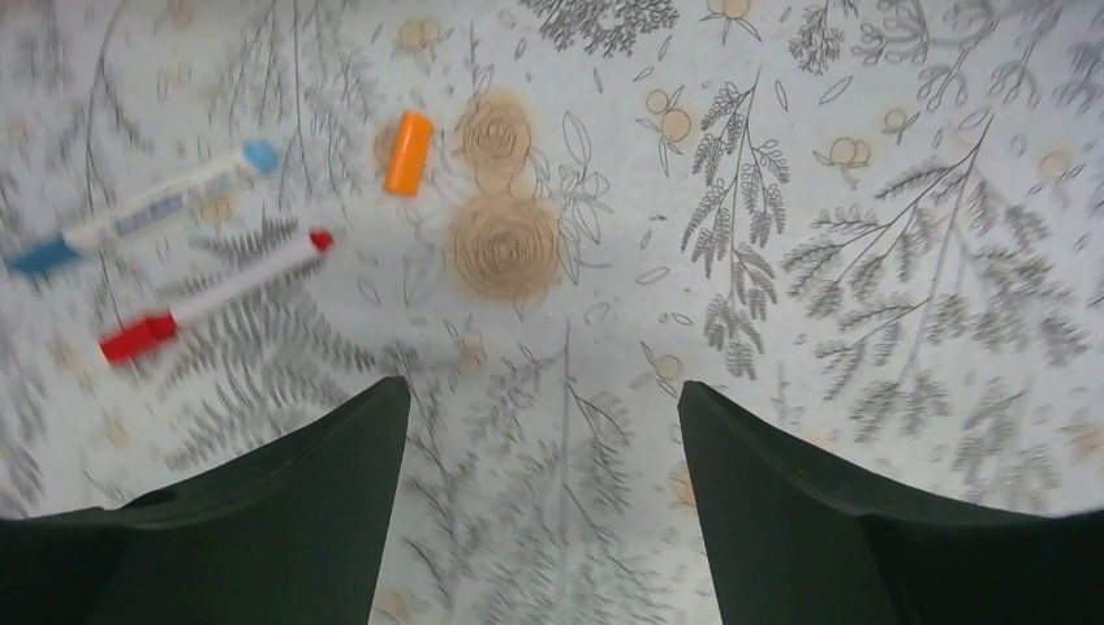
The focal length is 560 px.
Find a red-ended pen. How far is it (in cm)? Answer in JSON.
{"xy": [155, 328], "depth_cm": 22.3}
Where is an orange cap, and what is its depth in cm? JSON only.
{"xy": [415, 129], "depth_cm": 20.9}
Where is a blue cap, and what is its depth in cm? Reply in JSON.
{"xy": [258, 150], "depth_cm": 21.6}
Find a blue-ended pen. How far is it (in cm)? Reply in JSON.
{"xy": [143, 214], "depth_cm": 22.3}
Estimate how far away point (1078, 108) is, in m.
0.19
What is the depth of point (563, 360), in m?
0.21
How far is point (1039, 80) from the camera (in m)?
0.19
